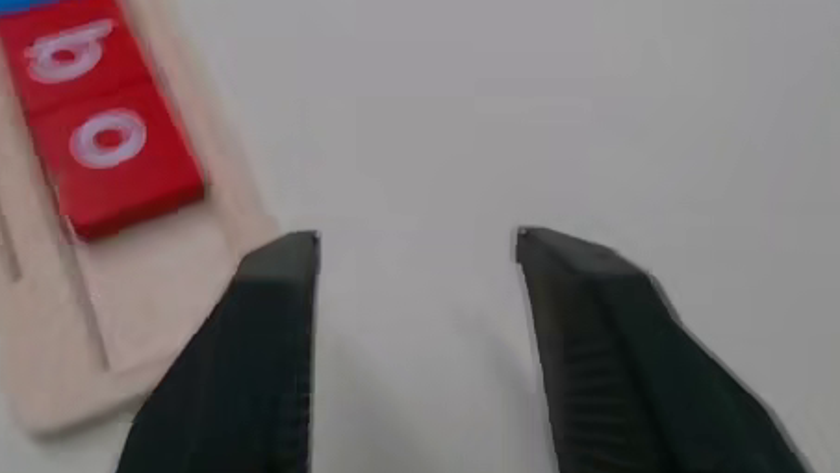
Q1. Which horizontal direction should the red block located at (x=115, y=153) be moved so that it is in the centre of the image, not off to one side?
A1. right

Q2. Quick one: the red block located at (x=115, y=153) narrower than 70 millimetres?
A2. Yes

